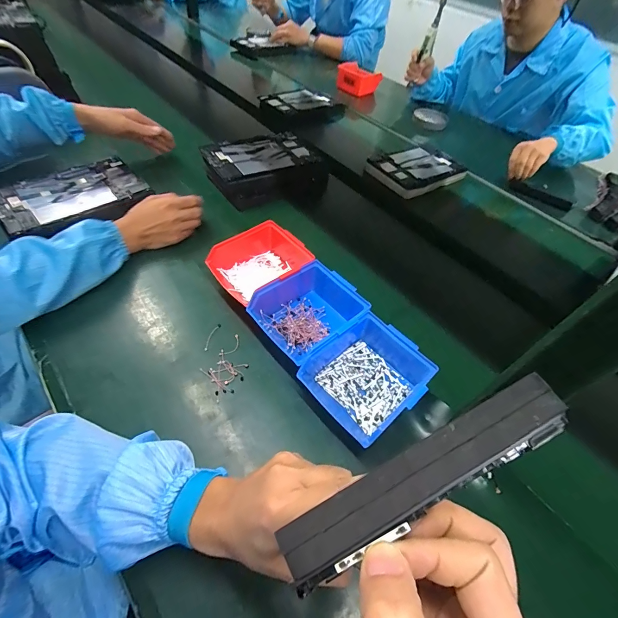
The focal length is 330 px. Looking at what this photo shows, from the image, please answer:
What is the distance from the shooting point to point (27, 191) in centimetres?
61.4

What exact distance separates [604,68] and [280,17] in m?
1.332

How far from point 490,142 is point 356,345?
1078 millimetres

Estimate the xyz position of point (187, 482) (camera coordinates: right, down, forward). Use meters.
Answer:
(-0.106, 0.151, 0.290)

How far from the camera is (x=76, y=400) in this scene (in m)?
0.415

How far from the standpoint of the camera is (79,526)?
277mm

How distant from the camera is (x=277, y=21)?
1539 millimetres

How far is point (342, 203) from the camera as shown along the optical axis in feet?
2.866

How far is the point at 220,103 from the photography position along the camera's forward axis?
120.6 centimetres

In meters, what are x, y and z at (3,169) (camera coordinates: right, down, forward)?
(-0.609, -0.277, 0.662)

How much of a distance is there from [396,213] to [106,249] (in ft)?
2.265

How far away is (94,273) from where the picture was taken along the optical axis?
496mm

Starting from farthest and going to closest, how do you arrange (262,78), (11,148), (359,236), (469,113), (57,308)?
(262,78)
(469,113)
(359,236)
(11,148)
(57,308)

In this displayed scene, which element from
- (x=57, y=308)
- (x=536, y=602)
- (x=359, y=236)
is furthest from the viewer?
(x=359, y=236)

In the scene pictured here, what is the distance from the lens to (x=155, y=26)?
1.947m

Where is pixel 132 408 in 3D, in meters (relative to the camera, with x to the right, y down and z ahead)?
(-0.220, 0.124, 0.413)

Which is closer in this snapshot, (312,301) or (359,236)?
(312,301)

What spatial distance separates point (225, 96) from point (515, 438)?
53.32 inches

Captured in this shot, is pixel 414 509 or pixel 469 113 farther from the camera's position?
pixel 469 113

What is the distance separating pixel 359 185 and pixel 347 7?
3.621 feet

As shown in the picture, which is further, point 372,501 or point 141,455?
point 141,455

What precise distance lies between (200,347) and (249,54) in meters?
1.420

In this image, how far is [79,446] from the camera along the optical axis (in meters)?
0.305
